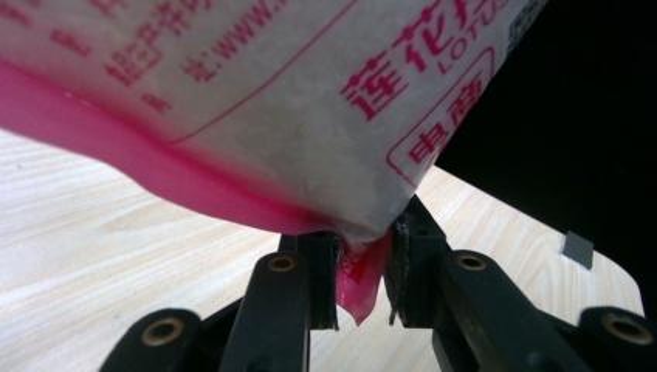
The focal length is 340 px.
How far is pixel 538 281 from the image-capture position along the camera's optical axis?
21.4 centimetres

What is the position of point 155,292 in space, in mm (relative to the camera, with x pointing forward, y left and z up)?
(143, 74, -45)

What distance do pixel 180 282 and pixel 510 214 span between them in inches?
9.94

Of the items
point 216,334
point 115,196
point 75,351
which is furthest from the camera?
point 115,196

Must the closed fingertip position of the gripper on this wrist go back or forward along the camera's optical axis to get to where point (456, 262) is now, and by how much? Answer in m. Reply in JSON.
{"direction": "back", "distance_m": 0.041}

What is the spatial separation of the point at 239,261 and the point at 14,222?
0.340 feet

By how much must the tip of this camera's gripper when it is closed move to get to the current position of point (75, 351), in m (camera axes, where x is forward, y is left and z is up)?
(0.004, 0.099, -0.050)

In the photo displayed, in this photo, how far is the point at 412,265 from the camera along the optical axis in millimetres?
78

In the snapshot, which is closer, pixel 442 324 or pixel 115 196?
pixel 442 324

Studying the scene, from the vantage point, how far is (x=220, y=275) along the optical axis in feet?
0.521

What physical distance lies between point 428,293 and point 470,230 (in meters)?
0.181

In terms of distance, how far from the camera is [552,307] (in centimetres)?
19.7

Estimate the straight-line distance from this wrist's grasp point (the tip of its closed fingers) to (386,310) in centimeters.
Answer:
7.7

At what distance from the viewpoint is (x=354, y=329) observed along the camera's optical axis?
152mm

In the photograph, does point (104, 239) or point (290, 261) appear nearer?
point (290, 261)

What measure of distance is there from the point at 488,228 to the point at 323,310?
209 millimetres

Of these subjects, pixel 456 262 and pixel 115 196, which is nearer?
pixel 456 262

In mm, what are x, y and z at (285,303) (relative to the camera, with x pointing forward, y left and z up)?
(60, 8, -21)

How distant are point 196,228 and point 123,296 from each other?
5.0 centimetres

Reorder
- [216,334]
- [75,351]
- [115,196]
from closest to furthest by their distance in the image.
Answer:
[216,334]
[75,351]
[115,196]

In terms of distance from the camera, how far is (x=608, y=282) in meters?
0.232

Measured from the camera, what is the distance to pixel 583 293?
0.706ft

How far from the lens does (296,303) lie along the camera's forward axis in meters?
0.060

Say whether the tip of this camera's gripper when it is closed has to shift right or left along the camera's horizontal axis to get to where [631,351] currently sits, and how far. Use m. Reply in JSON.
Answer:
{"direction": "right", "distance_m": 0.036}

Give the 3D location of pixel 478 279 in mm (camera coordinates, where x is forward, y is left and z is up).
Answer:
(67, -30, -19)

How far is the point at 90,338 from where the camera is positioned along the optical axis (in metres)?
0.121
